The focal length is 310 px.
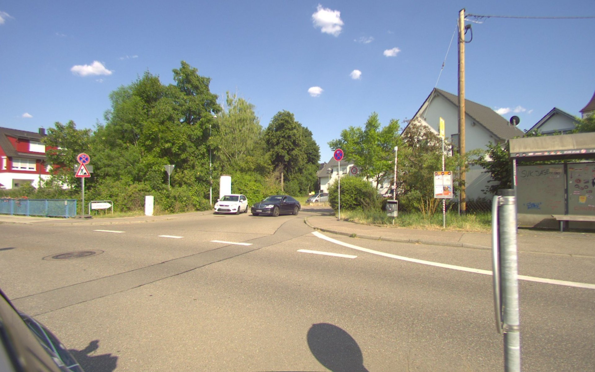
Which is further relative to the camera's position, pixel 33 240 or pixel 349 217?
pixel 349 217

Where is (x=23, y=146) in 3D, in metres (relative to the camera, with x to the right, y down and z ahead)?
(-36.56, -5.03, 41.97)

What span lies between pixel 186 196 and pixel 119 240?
13059mm

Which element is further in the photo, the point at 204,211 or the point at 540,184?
the point at 204,211

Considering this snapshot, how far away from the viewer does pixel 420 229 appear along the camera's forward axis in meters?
9.74

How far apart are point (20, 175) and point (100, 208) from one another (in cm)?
3448

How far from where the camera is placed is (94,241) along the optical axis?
9.58m

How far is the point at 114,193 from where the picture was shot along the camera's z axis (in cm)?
1933

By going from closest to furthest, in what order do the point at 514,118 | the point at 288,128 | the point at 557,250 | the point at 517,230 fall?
the point at 557,250, the point at 517,230, the point at 514,118, the point at 288,128

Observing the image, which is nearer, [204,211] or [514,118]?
[204,211]

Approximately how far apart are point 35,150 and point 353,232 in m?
51.1

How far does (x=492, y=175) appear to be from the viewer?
14990 mm

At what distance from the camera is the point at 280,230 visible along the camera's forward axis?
11860mm

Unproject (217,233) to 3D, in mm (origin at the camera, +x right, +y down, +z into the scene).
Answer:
(-2664, 1660, 10910)

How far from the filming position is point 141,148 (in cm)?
2363

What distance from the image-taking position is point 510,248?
23.0 feet

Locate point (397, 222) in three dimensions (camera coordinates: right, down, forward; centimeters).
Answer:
(366, 126, 1078)

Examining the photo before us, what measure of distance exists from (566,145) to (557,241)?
2496 mm

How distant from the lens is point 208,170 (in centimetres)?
2689

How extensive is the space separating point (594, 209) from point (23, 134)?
60.4 m

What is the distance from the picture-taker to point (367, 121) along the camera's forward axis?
22055mm

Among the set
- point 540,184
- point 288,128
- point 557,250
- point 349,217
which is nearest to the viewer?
point 557,250

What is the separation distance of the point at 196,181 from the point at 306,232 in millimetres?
17808
